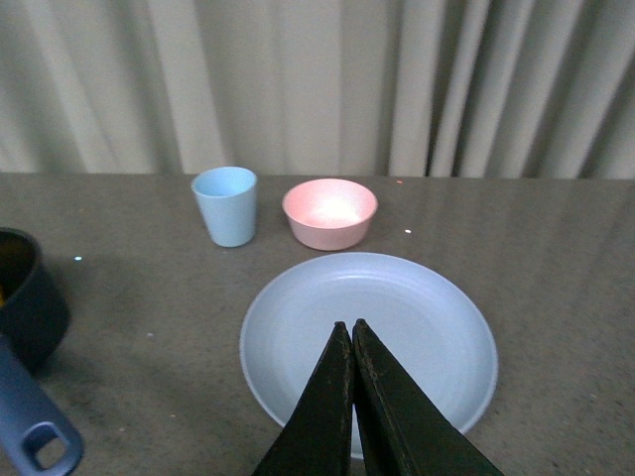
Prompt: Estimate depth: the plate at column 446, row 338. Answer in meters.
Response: 0.371

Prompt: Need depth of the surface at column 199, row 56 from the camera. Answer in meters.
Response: 0.537

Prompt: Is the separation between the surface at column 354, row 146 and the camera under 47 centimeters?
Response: no

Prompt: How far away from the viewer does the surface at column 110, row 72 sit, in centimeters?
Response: 57.2

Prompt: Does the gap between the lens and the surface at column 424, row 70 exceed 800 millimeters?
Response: no

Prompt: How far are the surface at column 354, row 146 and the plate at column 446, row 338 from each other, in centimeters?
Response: 36.8

